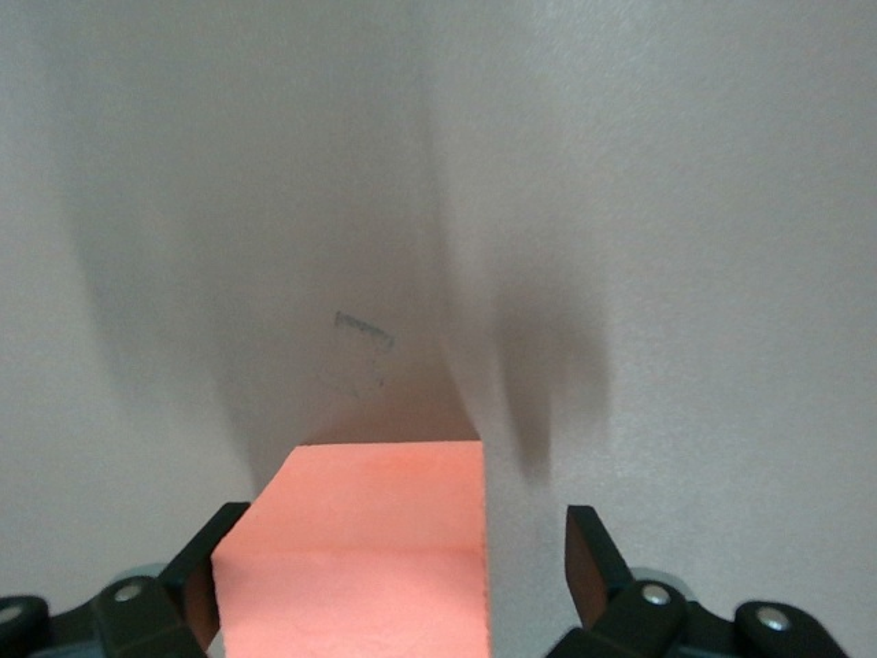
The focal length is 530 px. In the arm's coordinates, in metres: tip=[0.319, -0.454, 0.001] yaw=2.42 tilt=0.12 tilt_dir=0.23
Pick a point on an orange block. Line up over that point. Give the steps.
Orange block: pixel (354, 558)
Spot straight below the gripper: (409, 535)
Error right in the image ≈ -0.005 m
Error up in the image ≈ 0.022 m, ignoring height (the point only appears below the landing spot because of the viewpoint)
Image right, in the arm's axes = (cos(yaw), sin(yaw)) = (cos(2.42), sin(2.42)) = (-0.751, 0.661)
Image up, in the arm's axes = (-sin(yaw), cos(yaw)) = (-0.661, -0.751)
Move = error right × image right + error up × image up = -0.005 × (-0.751, 0.661) + 0.022 × (-0.661, -0.751) = (-0.011, -0.020) m
Target = tip + move = (0.319, -0.454) + (-0.011, -0.020) = (0.308, -0.474) m
Length of the move = √((-0.011)² + (-0.020)²) = 0.023 m
Lined up to begin with (within 0.02 m)? 0.023 ≥ 0.02, so no
